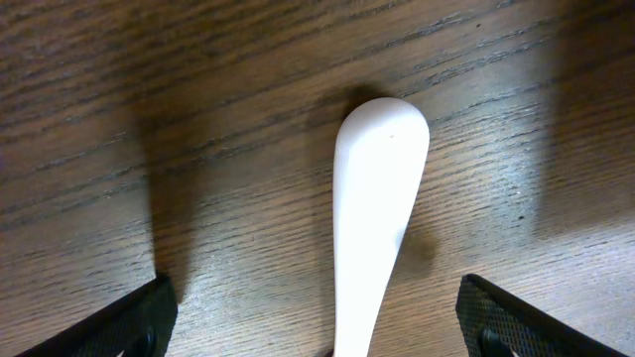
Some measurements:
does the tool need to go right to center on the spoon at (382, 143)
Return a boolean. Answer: true
